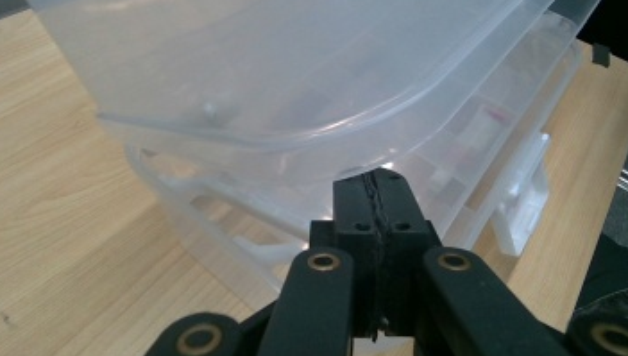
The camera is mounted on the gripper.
From where the picture was taken, the spot at x=566, y=97 is about 42 cm away.
Measured in 3D, the distance from the spot at x=369, y=210 to the spot at x=512, y=169 is 18 cm.
The spot at x=42, y=220 sits 29 cm from the camera.
